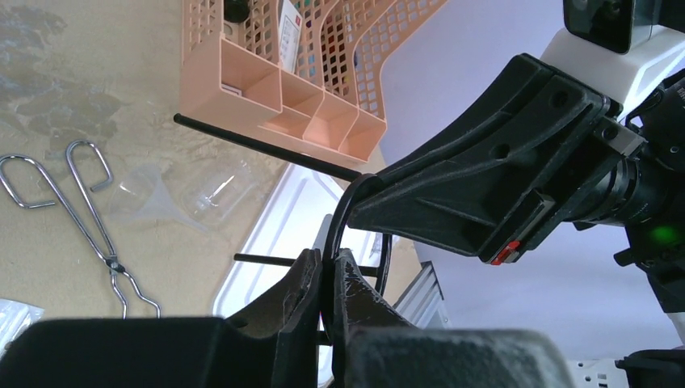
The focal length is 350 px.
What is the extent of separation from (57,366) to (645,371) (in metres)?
0.531

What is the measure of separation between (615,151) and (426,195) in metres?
0.084

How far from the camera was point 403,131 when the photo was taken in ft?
2.411

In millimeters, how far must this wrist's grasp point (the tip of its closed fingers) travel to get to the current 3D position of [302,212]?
363

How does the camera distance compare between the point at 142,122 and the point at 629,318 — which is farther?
the point at 629,318

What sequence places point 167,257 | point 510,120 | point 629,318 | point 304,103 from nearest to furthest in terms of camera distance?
point 510,120 → point 167,257 → point 304,103 → point 629,318

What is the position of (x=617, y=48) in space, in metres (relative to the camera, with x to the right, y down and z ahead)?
(0.121, -0.066, 0.153)

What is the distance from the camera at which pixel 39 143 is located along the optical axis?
299 mm

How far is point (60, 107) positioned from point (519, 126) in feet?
1.253

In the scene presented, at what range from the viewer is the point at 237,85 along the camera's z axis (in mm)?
458

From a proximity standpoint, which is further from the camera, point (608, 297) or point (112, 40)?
point (608, 297)

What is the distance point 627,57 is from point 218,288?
1.327ft

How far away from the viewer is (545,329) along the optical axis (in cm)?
69.5

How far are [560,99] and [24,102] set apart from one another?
1.326 feet

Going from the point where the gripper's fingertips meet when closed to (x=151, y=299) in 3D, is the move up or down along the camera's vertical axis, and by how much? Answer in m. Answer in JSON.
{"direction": "down", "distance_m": 0.076}

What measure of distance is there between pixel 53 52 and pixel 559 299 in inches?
32.88

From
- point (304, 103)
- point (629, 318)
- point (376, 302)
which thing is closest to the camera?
point (376, 302)

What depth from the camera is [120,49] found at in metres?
0.370

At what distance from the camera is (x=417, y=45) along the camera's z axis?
667 millimetres

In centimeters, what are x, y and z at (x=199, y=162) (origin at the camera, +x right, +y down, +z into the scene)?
(-17.8, -4.1, 41.4)

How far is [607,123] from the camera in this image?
15.2cm

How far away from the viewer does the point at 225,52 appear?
0.388m

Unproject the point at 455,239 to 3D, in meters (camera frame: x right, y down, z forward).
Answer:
(0.061, 0.024, 0.196)

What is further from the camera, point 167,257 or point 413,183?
point 167,257

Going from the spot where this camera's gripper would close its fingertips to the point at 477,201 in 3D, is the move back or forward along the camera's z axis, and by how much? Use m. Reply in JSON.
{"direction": "forward", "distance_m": 0.036}

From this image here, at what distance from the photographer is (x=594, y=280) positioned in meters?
0.619

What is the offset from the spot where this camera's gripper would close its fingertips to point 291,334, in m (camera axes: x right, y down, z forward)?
(-0.002, -0.002, -0.089)
